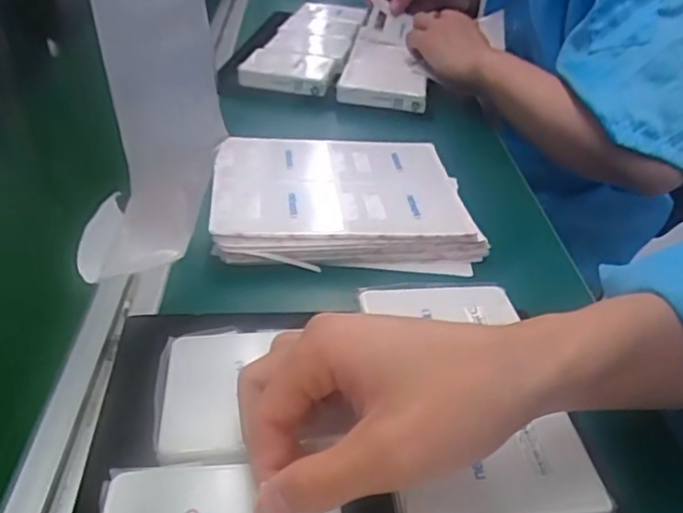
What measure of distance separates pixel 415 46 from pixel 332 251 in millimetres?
402

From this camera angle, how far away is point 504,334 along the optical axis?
0.230 m

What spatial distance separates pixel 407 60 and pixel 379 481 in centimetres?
66.2

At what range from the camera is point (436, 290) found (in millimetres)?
389

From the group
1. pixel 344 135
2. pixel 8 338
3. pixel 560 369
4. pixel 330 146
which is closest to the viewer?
pixel 560 369

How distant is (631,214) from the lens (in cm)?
77.2

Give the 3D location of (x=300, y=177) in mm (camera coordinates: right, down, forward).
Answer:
(-31, -60, 517)

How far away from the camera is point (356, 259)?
0.454 metres

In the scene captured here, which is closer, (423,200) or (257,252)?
(257,252)

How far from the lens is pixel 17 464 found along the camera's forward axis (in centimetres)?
89.4

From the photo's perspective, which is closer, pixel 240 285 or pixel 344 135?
pixel 240 285

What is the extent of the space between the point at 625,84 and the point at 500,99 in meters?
0.122

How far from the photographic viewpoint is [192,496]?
0.828 feet

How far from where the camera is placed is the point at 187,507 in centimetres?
24.8

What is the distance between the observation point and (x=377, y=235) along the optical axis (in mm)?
449

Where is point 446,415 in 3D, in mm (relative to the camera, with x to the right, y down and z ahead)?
(37, 55, 207)

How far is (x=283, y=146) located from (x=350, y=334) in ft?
1.178

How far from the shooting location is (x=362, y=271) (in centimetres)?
45.5

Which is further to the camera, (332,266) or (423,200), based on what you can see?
(423,200)

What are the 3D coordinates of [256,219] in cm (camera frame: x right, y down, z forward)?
(-5.9, -2.3, 45.8)

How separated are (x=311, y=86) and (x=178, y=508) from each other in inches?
21.70

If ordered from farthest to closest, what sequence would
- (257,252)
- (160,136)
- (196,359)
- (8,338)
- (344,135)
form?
(8,338) > (344,135) > (257,252) > (196,359) > (160,136)

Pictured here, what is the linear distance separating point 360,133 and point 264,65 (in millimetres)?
140
